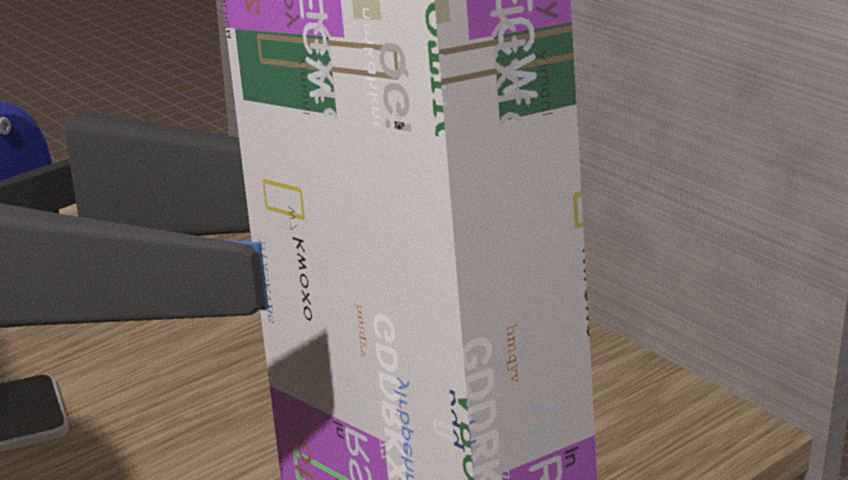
Tell me if pixel 145,207 is nearer to the camera than 7 inches.
[A] Yes
[B] No

[B]

Which of the two, pixel 754,361 or pixel 75,139, is further from the camera?
[A] pixel 754,361
[B] pixel 75,139

[A]

Check which of pixel 63,268 and pixel 489,7 is farther from the camera.
[A] pixel 489,7
[B] pixel 63,268

[B]

How far does pixel 75,139 sit from pixel 51,429?
[A] 57 inches
[B] 20 inches
[C] 33 inches

[B]

what is distance of pixel 51,429 to the camera
[A] 63 inches
[B] 34 inches

[B]

What's the distance to pixel 12,418 from the camera position?
[A] 19 inches
[B] 10 inches
[C] 35 inches
[D] 6 inches

[C]

What distance separates pixel 145,207 from pixel 63,268?
[A] 4 inches
[B] 6 inches

[A]

